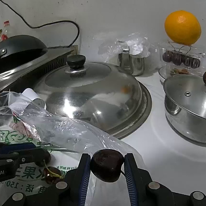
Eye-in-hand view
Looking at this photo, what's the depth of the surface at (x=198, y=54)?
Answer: 29.6 centimetres
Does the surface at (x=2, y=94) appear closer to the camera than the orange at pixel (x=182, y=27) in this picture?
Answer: yes
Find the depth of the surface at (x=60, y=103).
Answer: 26.4 centimetres
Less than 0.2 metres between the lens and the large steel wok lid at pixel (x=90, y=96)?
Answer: no
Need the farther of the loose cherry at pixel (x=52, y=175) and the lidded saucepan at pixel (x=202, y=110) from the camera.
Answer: the lidded saucepan
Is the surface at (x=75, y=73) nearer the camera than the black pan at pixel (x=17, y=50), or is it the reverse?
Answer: the surface at (x=75, y=73)
